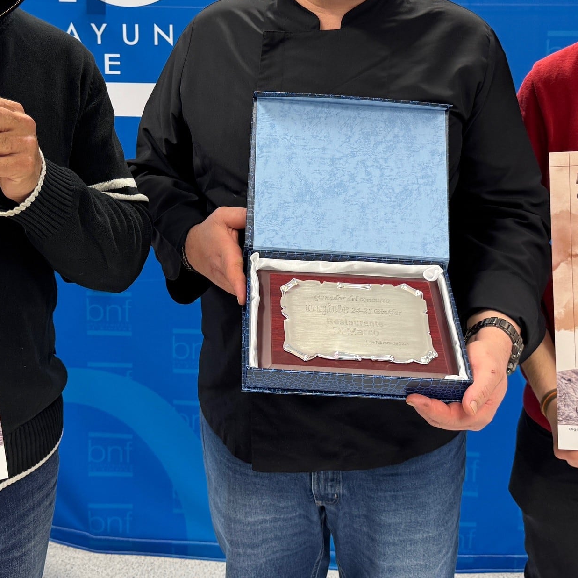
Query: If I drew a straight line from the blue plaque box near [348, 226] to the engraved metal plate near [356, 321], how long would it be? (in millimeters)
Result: About 129mm.
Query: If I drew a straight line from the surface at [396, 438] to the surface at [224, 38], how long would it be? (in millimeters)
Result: About 554mm.
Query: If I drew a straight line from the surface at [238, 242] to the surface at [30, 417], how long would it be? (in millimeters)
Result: About 317mm.
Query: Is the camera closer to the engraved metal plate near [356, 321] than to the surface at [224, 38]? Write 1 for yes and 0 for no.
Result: 1
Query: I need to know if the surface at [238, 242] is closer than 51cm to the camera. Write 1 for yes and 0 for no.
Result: 0
